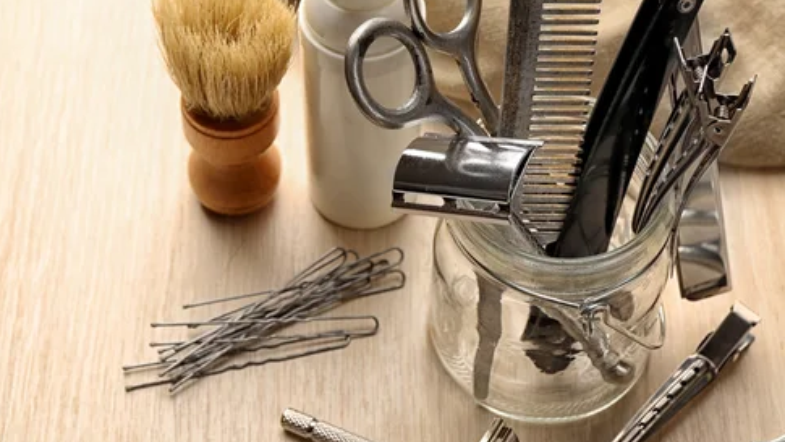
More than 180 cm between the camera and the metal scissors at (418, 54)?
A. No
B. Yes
A
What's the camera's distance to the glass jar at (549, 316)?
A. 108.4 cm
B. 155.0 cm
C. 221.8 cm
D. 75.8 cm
D
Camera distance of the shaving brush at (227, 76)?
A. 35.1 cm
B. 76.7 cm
B
